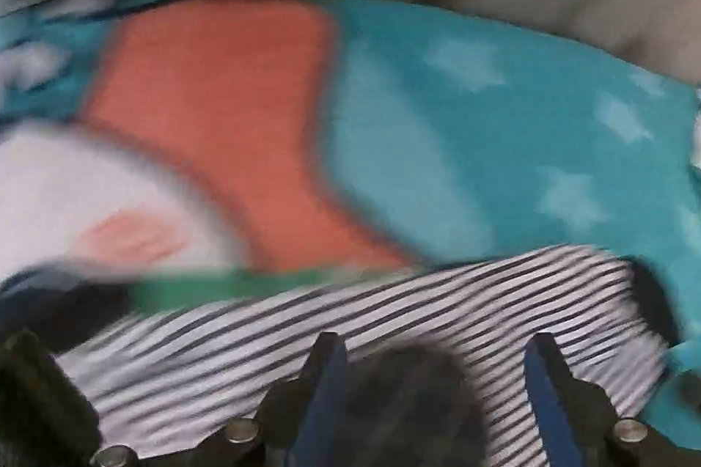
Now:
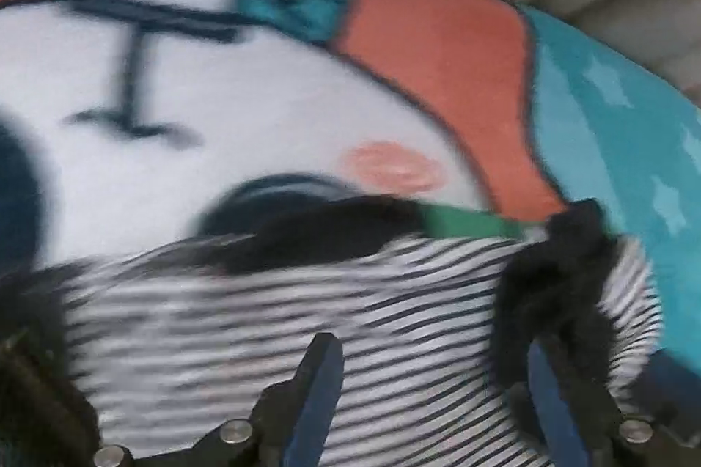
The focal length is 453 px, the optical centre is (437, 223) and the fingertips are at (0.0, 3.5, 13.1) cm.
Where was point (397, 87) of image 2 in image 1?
[141, 145]
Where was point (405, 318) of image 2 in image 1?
[146, 402]
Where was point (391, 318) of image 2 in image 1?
[126, 405]
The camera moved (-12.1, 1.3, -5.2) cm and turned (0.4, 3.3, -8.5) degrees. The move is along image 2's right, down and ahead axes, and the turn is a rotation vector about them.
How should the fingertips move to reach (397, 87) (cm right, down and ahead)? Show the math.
Same point in image 1: (141, 145)
Lens distortion: too large to triangulate
Estimated depth ≈ 21.9 cm
Right of the camera ≈ -2.0 cm
Down from the camera ≈ -6.8 cm
From the fingertips = (right, down, depth) - fingertips = (-2.0, -6.8, 21.9) - (0.0, 3.5, 13.1) = (-2.0, -10.3, 8.8) cm
Between the fingers? no
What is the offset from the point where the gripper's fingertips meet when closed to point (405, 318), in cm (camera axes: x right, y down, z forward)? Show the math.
Same point in image 1: (146, 402)
Lens distortion: too large to triangulate
Estimated depth ≈ 17.3 cm
Right of the camera = (x - centre x) · depth / focal length = (405 - 437) · 17.3 / 453 = -1.2 cm
Down from the camera = (y - centre y) · depth / focal length = (318 - 223) · 17.3 / 453 = 3.6 cm
From the fingertips = (right, down, depth) - fingertips = (-1.2, 3.6, 17.3) - (0.0, 3.5, 13.1) = (-1.2, 0.1, 4.2) cm
Between the fingers? no
